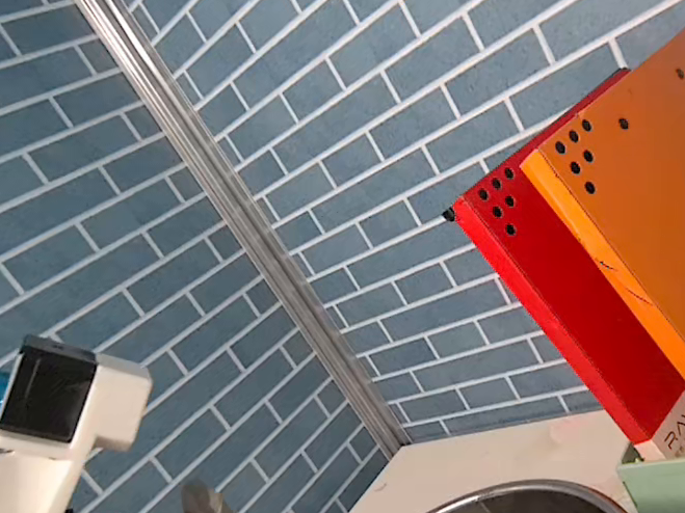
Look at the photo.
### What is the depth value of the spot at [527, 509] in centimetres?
41.3 cm

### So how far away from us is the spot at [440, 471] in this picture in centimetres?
86.9 cm

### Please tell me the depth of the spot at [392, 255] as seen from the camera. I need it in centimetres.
92.1 cm

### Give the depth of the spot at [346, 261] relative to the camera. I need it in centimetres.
98.1 cm

